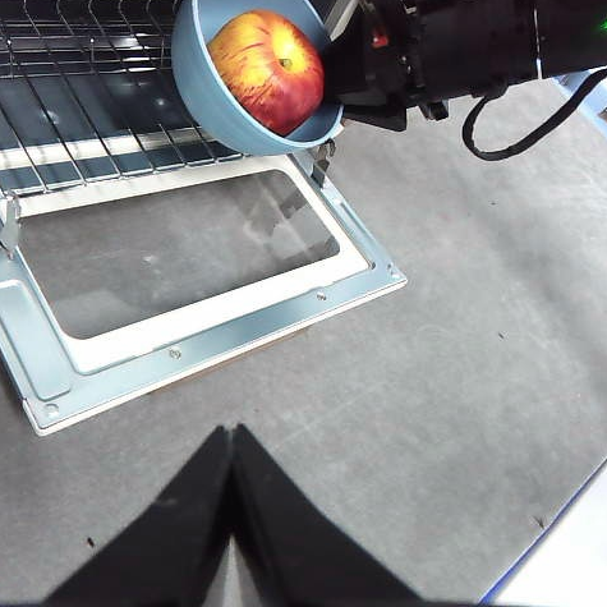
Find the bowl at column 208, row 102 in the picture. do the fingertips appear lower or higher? lower
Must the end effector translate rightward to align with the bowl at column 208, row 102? no
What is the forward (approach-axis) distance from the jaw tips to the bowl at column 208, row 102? 27.0 cm
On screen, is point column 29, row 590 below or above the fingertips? below
